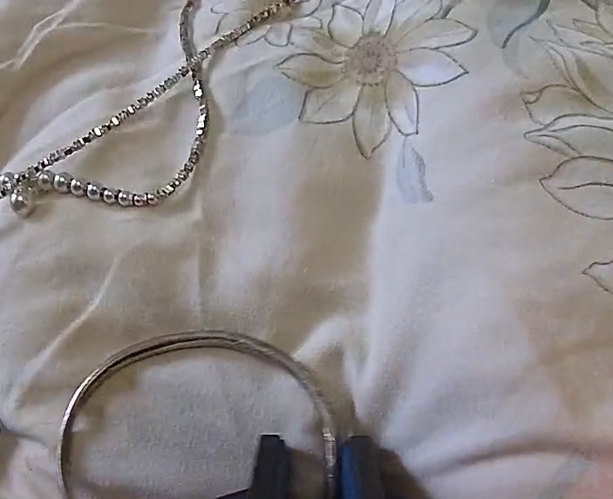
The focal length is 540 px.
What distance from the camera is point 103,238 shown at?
138 mm

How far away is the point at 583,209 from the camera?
109 mm

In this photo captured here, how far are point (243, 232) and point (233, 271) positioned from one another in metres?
0.011

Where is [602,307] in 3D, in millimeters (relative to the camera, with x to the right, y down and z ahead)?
(61, 11, 99)

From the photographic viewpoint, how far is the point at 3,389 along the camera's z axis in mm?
122

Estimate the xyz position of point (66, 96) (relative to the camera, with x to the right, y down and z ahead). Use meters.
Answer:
(-0.079, -0.053, 0.162)

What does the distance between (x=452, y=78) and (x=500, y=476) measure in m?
0.099

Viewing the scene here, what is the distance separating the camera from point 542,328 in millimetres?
98

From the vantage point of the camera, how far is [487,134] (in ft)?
0.401

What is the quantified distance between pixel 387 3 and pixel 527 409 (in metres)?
0.128

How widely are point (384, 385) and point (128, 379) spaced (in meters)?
0.061

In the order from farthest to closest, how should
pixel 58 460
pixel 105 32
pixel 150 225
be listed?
1. pixel 105 32
2. pixel 150 225
3. pixel 58 460

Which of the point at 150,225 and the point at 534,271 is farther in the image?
the point at 150,225

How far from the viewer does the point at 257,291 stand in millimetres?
127

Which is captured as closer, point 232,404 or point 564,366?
point 564,366

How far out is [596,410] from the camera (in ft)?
0.296

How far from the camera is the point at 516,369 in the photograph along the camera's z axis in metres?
0.096

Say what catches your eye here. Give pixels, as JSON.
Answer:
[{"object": "plain silver bangle", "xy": [160, 356]}]
